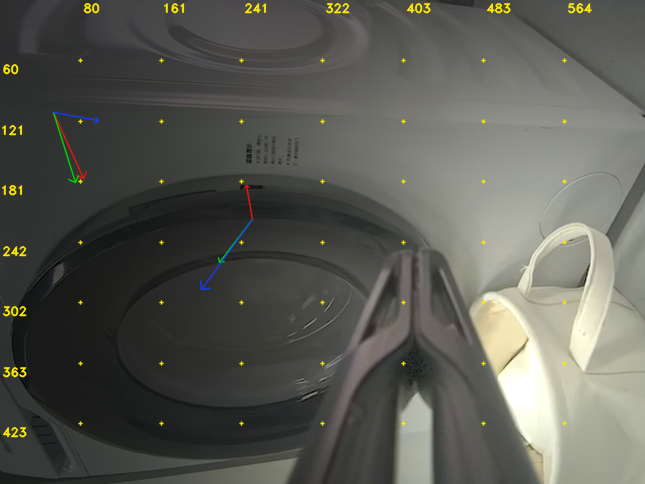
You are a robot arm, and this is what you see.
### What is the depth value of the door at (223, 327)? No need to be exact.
626 mm

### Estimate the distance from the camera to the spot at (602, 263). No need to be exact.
412 mm

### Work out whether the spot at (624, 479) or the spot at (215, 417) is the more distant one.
The spot at (215, 417)

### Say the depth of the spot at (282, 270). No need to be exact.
541 mm

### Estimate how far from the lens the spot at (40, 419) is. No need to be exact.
636 mm

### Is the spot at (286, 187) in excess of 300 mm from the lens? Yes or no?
Yes

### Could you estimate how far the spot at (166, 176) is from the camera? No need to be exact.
458 mm

